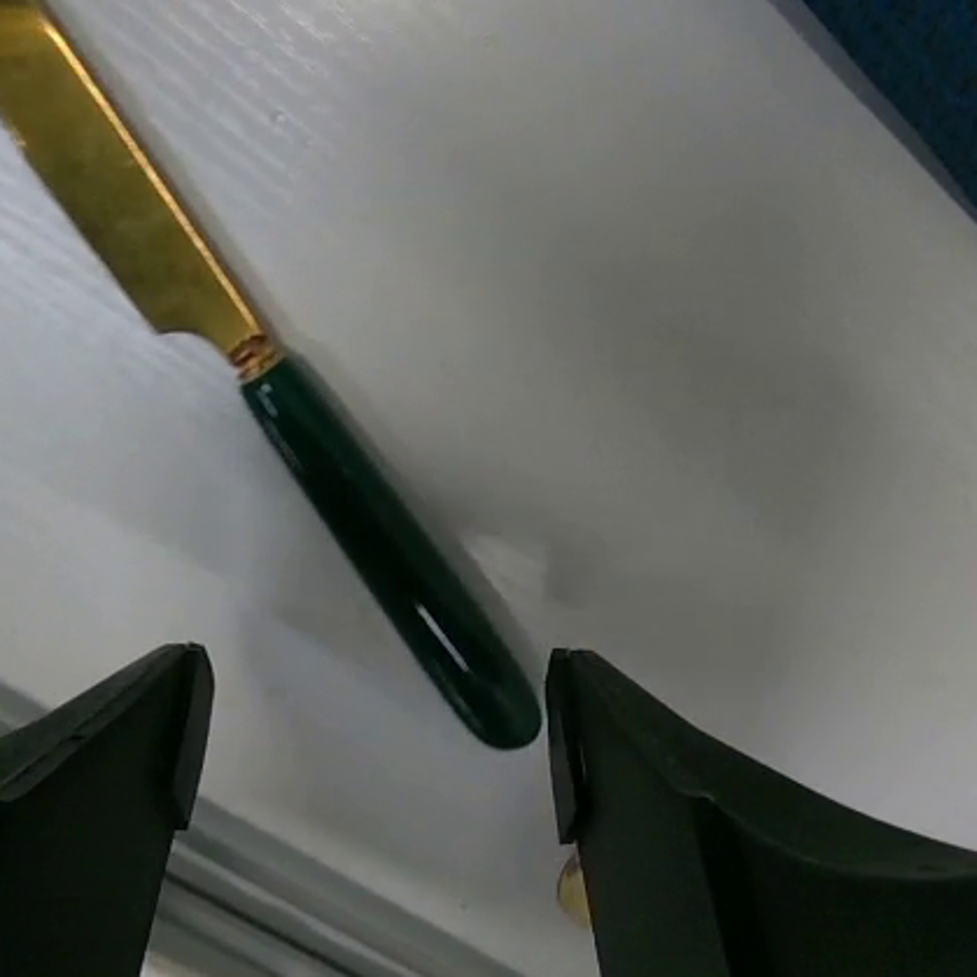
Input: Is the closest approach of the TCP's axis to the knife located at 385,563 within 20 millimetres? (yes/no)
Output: Yes
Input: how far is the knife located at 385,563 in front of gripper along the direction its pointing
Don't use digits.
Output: Fifteen millimetres
